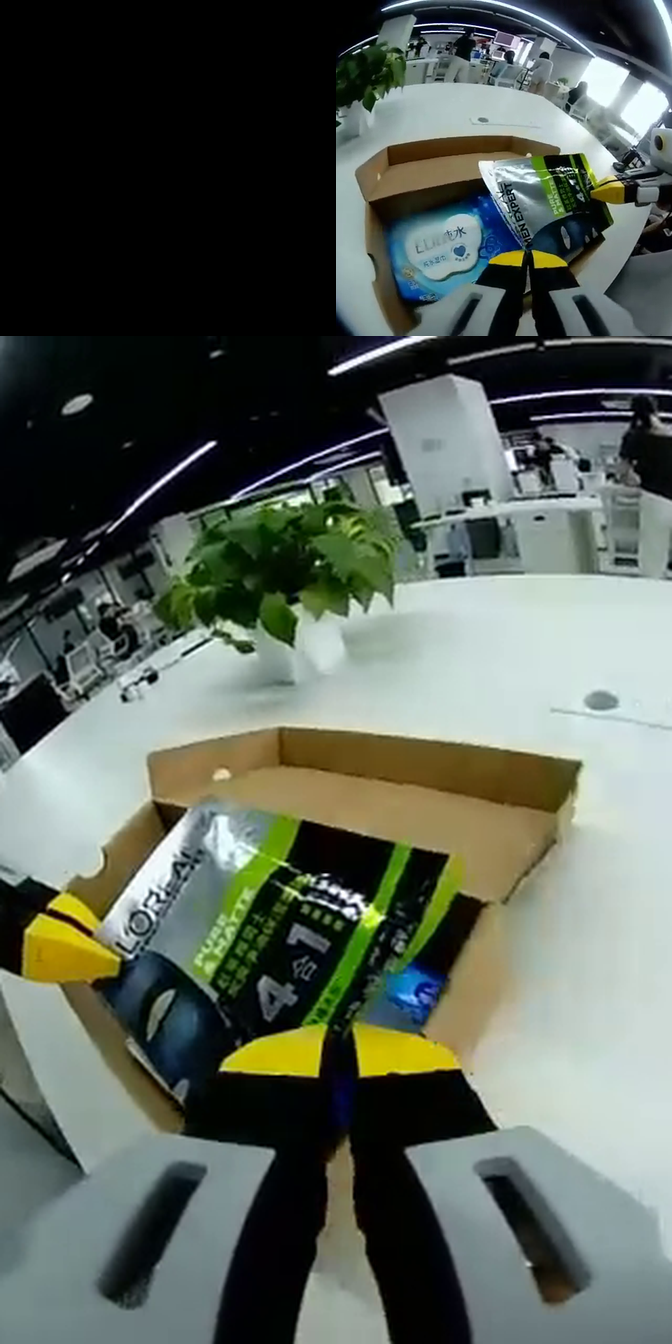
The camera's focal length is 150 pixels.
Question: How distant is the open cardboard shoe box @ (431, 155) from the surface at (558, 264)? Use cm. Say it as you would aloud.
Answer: Twenty-nine centimetres.

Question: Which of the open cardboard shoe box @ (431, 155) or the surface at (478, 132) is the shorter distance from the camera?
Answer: The open cardboard shoe box @ (431, 155).

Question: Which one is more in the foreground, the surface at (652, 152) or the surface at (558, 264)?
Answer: The surface at (558, 264).

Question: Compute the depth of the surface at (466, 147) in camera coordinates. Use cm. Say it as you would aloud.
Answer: Thirty-two centimetres.

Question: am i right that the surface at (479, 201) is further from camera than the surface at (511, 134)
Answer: No.

